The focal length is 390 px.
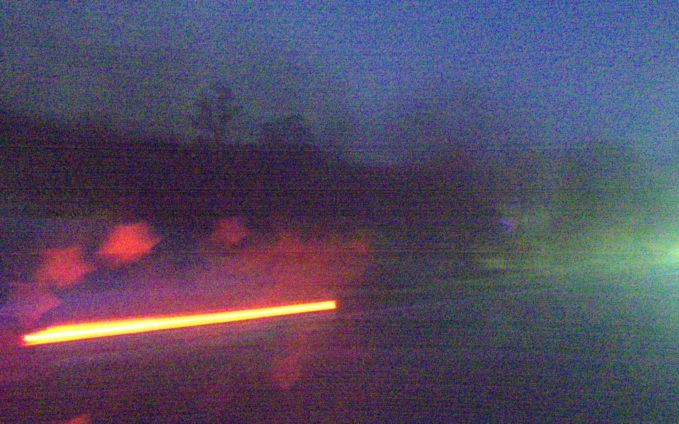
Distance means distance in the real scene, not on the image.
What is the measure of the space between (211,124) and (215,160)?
41.2 inches

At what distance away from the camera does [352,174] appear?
493 inches

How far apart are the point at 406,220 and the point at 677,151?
21714 mm

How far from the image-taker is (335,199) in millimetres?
12399

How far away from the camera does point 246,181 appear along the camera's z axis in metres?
11.5

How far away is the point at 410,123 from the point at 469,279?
685cm

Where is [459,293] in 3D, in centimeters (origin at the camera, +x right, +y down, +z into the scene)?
(227, 149, 741)

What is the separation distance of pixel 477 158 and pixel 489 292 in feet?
30.0

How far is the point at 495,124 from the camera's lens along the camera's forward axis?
1525 cm

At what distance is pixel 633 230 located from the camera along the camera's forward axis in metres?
20.1

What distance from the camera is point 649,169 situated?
70.0 feet

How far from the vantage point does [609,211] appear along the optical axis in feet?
64.7

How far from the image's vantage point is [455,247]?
506 inches

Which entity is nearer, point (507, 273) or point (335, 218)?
point (507, 273)

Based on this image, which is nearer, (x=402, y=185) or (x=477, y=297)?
(x=477, y=297)

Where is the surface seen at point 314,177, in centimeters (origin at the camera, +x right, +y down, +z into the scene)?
(-74, -96, 1148)

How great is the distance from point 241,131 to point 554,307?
9237mm

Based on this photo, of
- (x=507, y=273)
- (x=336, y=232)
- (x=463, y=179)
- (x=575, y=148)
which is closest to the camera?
(x=507, y=273)

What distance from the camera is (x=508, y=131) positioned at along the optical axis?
615 inches

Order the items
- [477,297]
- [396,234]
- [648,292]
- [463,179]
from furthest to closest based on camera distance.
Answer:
[463,179]
[396,234]
[648,292]
[477,297]

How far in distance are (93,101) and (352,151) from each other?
7474mm

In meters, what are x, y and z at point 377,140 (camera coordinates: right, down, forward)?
(1.37, -2.45, 13.95)

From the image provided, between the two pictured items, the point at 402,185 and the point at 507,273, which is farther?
the point at 402,185
